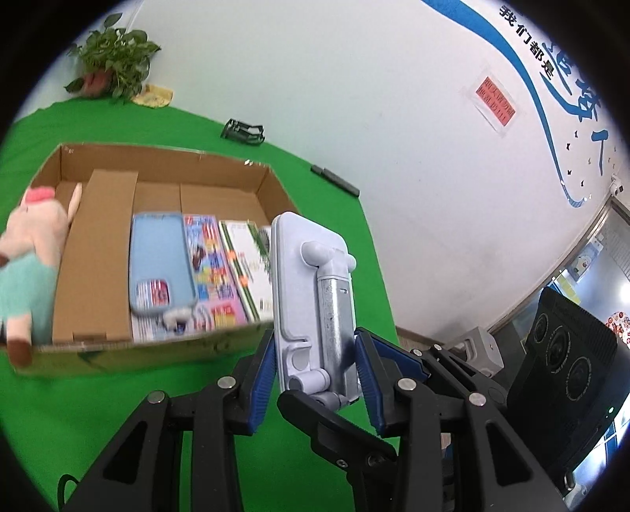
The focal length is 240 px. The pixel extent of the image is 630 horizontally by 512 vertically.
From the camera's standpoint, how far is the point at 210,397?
2.58 inches

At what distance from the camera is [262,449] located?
0.624 feet

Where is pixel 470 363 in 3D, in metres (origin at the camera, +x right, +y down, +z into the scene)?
(0.975, 0.572, 1.215)

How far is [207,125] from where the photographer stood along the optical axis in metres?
0.687

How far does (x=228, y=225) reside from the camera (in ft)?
1.061

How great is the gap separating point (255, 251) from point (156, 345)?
18.7 centimetres

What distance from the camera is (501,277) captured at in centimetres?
128.7

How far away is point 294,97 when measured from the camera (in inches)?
27.80

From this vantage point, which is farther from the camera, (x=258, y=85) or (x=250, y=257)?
(x=258, y=85)

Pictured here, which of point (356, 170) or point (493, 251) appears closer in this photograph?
point (356, 170)

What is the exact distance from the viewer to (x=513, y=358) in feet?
4.590

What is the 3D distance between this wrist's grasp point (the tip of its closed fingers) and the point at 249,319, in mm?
137

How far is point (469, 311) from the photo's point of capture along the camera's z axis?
1.513 meters

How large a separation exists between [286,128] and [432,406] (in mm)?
944

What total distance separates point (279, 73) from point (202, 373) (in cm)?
91.2

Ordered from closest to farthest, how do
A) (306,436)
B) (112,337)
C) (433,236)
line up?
1. (112,337)
2. (306,436)
3. (433,236)

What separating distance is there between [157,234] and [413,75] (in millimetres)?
950

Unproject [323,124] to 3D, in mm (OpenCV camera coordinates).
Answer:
(31, -547, 780)

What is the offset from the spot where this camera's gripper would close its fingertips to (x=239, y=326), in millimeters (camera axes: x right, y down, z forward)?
(-66, 13, 72)

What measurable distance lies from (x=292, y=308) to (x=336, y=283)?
28 millimetres

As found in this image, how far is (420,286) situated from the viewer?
4.382 feet

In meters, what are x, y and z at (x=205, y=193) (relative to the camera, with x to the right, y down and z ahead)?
(-0.203, -0.144, 0.399)

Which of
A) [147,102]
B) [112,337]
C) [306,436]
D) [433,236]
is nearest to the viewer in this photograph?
[112,337]

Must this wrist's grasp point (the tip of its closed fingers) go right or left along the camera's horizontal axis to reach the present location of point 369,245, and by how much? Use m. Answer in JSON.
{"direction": "right", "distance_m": 0.147}

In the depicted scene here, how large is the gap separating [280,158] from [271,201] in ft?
1.346

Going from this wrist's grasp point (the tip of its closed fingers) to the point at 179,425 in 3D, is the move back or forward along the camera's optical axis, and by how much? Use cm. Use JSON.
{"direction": "back", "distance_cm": 7.1}

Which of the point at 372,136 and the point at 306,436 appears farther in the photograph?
the point at 372,136
